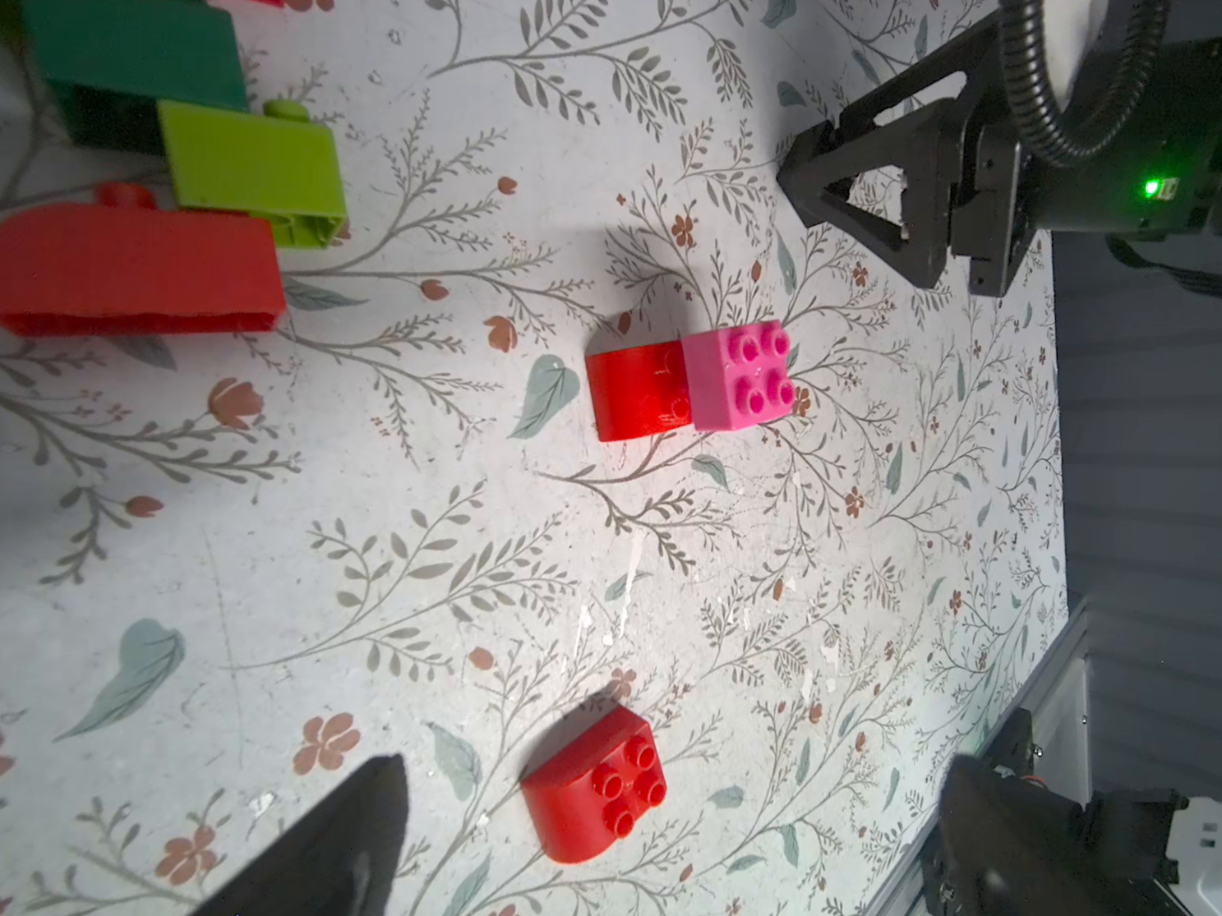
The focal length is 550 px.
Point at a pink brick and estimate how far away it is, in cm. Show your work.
Position in the image: (736, 359)
Endpoints: (688, 384), (787, 371)
Apparent span = √((787 - 688)² + (384 - 371)²) = 100 px
Real span ≈ 3.5 cm
Depth = focal length × real span / apparent span = 550 × 3.5 / 100 = 19.2 cm
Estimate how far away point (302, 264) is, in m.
0.15
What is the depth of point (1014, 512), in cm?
49.5
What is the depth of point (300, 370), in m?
0.15
